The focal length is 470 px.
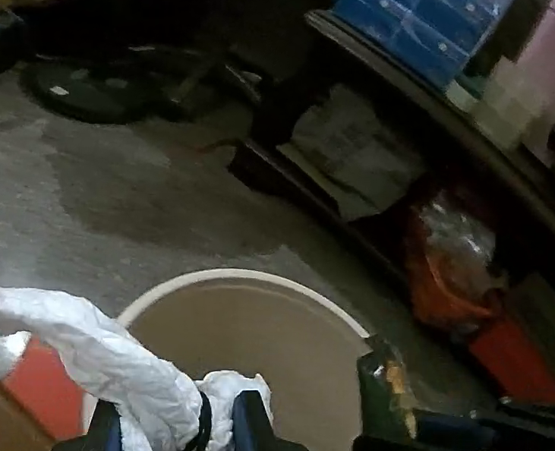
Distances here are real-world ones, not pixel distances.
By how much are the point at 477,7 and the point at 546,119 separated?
282 mm

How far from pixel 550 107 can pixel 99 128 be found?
1004 mm

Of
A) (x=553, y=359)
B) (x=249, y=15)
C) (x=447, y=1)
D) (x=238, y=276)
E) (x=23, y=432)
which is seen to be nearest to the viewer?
(x=23, y=432)

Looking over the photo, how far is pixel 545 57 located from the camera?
32.47 inches

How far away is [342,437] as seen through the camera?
41.4cm

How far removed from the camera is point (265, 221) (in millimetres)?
1050

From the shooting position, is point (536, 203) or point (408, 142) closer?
point (536, 203)

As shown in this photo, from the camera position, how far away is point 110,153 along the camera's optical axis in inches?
38.44

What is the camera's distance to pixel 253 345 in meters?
0.441

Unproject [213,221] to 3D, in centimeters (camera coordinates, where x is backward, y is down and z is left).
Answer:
(-97.3, -0.9, 13.2)

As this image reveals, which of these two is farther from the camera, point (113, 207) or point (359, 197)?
point (359, 197)

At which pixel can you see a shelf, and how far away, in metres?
[450,123], 0.803 metres

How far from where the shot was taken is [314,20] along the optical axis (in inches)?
33.71

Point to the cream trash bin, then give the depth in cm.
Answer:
[238,283], 38.3 cm

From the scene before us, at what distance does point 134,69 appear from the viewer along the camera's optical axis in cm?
118.4

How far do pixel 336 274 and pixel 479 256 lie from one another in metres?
0.325

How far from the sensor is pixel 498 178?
793 millimetres

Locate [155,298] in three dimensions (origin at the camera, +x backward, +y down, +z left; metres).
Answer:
(-0.326, 0.052, 0.088)

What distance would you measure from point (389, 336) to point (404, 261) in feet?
0.542
